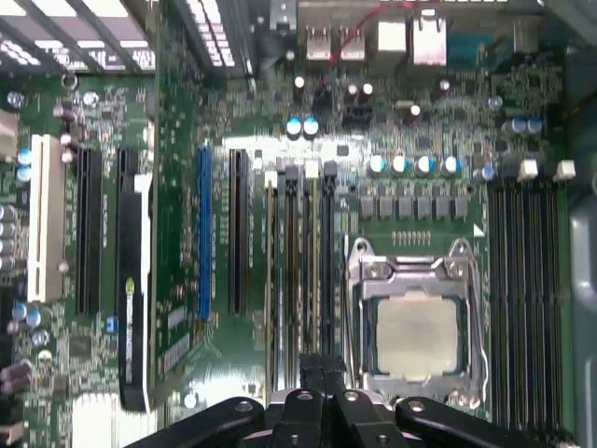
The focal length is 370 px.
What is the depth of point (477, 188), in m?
0.208
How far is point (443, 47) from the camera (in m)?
0.181
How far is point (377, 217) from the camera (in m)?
0.205
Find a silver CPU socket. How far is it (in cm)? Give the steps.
Pixel: (415, 331)
Opposite edges: (358, 322), (481, 322)
Apparent size = 481 - 358 = 123 px
Real size ~ 6.7 cm
Distance from the camera = focal length * real size / apparent size = 370 * 6.7 / 123 = 20.2 cm
